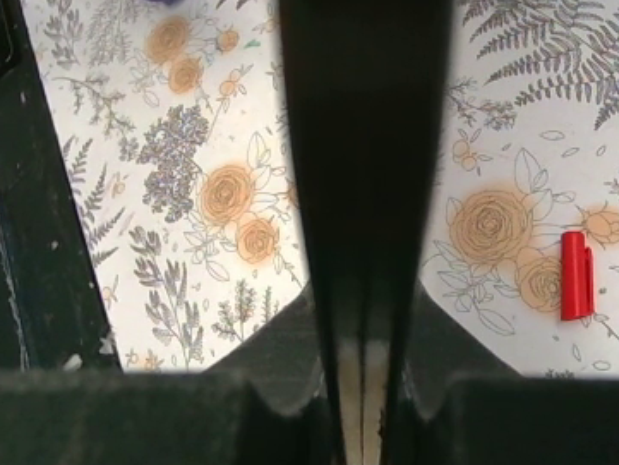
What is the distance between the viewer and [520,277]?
0.33 meters

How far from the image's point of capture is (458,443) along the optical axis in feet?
0.12

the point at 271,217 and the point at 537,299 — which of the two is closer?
the point at 537,299

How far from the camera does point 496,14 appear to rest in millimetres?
371

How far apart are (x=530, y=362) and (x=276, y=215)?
0.559 feet

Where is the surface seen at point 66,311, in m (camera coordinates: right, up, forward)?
(-0.160, -0.051, 0.469)

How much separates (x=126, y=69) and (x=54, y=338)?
0.20 m

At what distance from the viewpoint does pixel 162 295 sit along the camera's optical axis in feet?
1.42

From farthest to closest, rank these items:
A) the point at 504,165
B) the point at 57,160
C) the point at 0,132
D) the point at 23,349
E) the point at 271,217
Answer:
1. the point at 0,132
2. the point at 57,160
3. the point at 23,349
4. the point at 271,217
5. the point at 504,165

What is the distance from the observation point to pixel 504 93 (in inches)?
14.00

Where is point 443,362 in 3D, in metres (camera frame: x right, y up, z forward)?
(0.017, -0.016, 0.083)

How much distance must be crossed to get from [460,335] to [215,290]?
0.33 m

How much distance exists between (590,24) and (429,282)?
0.536 feet

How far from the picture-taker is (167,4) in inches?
20.04

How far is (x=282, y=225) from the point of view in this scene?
40.4 centimetres

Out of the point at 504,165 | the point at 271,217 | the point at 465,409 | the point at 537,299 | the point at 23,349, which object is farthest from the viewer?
the point at 23,349

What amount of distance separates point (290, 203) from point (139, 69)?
0.595 feet

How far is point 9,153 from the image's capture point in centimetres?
54.9

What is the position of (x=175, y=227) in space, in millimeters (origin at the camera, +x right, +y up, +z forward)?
(-84, 4, 442)

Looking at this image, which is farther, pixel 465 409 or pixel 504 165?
pixel 504 165

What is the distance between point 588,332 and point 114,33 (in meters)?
0.41

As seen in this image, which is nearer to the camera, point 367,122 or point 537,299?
point 367,122

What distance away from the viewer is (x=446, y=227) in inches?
13.85
